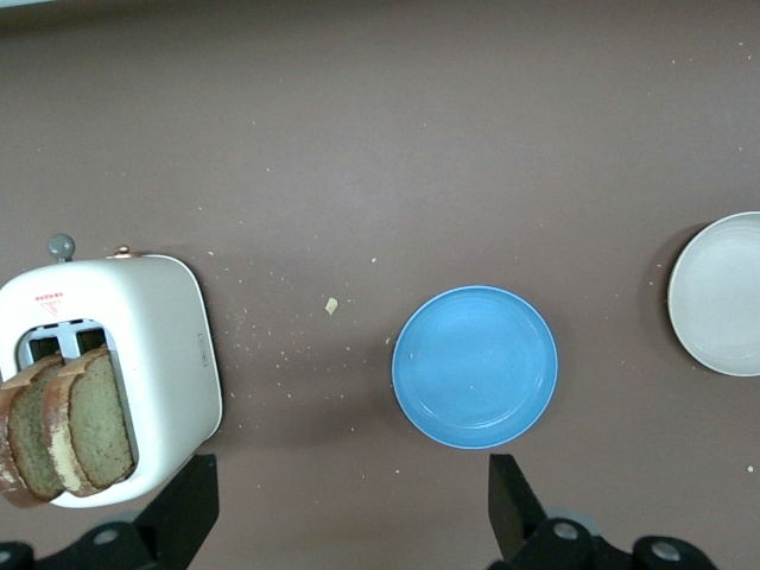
Which side of centre would the toaster appear on in a copy of this photo wrongly mirrored left-to-right twice, left or right?
a) right b) left
Answer: b
Which side of the frame should the arm head for if it wants to avoid the toaster: right or left?
a) left b) right
Answer: b
